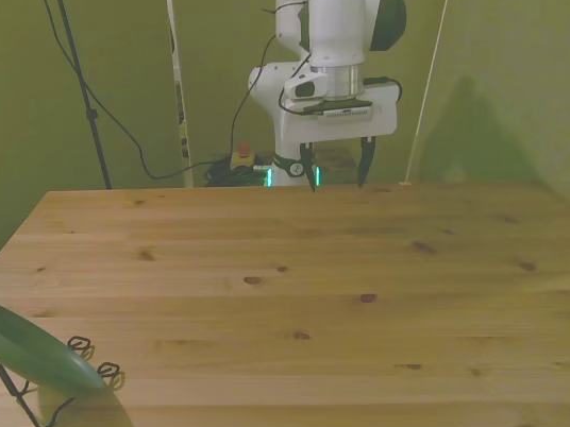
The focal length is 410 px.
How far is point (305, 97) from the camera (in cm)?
66.3
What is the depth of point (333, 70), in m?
0.64
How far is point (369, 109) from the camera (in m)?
0.69
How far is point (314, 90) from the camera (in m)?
0.66
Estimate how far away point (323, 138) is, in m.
0.71
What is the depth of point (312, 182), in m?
0.76
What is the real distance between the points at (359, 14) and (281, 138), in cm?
21.9
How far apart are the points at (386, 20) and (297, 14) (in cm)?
14.5
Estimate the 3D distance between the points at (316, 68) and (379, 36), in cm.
12.8
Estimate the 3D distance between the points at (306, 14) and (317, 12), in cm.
5.7
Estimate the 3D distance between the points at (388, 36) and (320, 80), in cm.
15.3
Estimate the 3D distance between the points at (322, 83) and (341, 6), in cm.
10.8
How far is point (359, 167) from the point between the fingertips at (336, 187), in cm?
5.6
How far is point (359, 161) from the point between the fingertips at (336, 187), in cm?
6.3
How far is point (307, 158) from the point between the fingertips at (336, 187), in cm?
8.6
